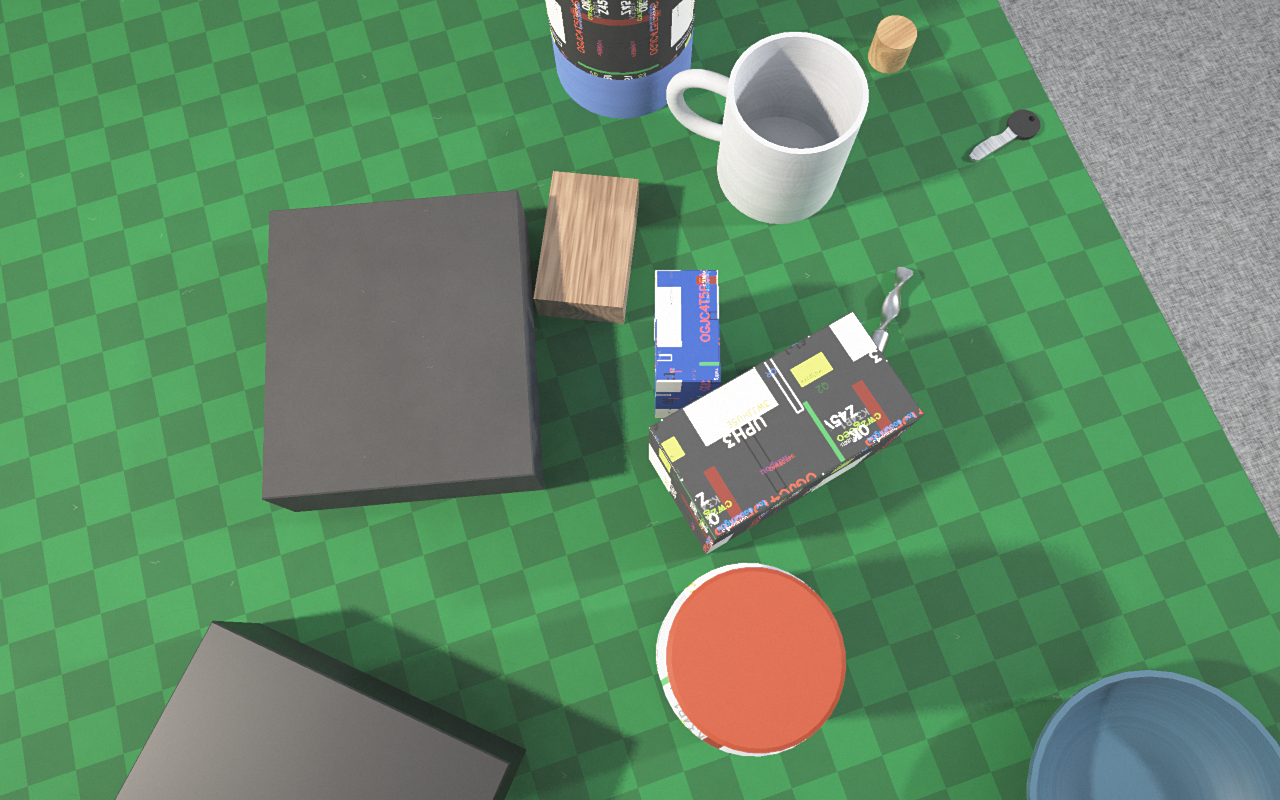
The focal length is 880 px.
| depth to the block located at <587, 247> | 51.1 centimetres |
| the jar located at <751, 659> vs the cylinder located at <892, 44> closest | the jar |
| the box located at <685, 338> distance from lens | 44.6 centimetres |
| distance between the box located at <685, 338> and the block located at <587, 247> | 10.2 centimetres |
